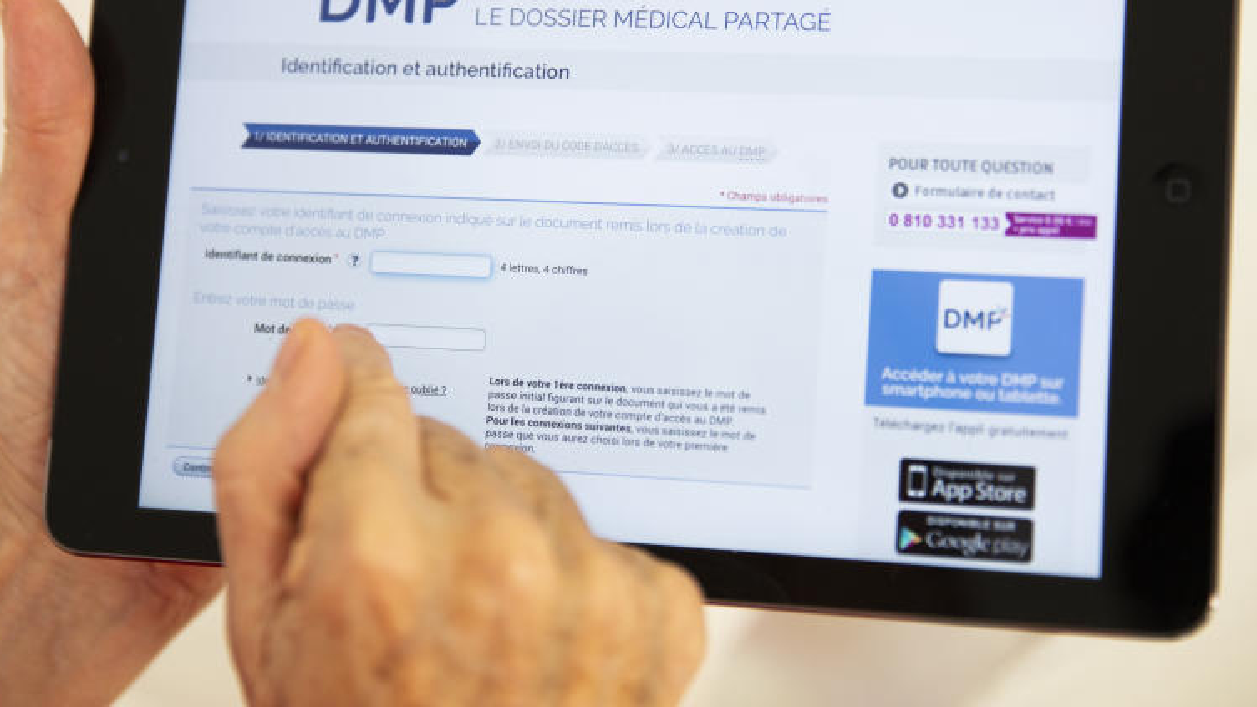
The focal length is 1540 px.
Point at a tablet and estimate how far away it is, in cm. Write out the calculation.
Pixel: (684, 157)
Endpoints: (99, 91), (1219, 224)
Apparent span = sqrt((1219 - 99)**2 + (224 - 91)**2) = 1128 px
Real span ~ 23.8 cm
Depth = focal length * real span / apparent span = 1540 * 23.8 / 1128 = 32.5 cm
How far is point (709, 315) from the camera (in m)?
0.32
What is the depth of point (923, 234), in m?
0.32
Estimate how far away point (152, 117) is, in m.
0.34
